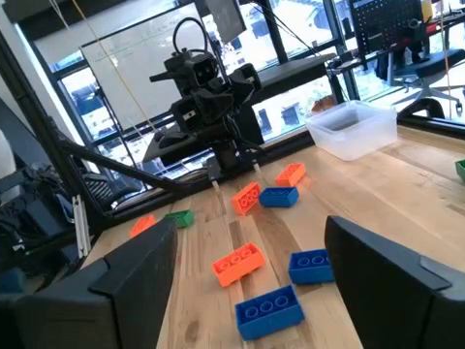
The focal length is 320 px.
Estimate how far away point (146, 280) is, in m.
0.076
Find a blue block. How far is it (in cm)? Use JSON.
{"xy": [269, 313], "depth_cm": 30.9}
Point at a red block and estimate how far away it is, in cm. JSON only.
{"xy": [245, 199], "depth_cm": 58.0}
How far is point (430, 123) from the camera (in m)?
0.589
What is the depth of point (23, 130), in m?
3.167
